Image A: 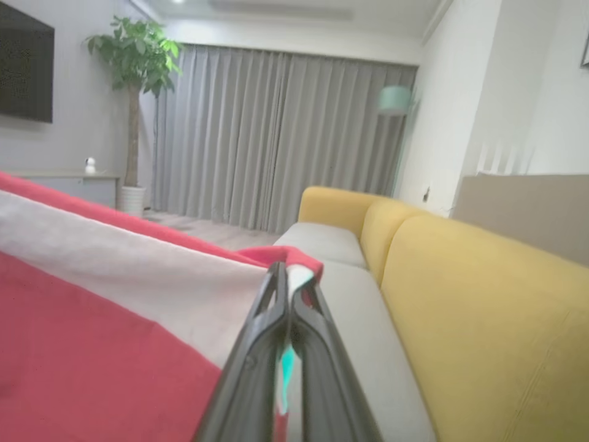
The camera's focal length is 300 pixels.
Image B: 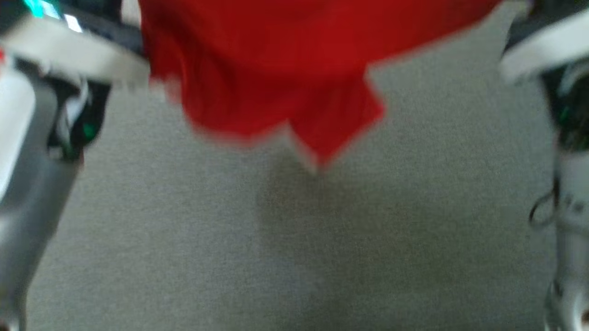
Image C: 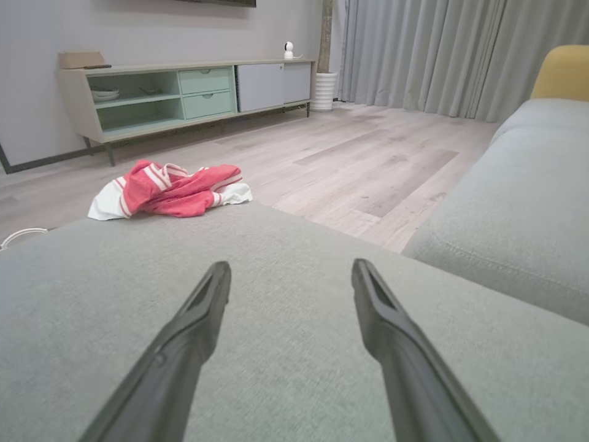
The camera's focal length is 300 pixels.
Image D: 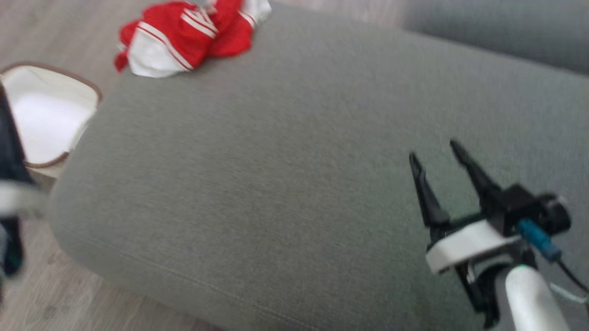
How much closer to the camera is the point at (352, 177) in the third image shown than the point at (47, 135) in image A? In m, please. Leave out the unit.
0.74
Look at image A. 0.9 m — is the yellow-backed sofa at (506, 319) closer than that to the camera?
Yes
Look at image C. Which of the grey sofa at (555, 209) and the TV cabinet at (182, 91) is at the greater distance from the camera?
TV cabinet
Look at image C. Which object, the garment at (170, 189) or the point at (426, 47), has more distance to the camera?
point at (426, 47)
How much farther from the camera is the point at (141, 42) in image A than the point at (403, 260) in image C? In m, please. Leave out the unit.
2.36
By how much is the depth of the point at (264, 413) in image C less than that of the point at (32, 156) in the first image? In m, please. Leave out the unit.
2.11
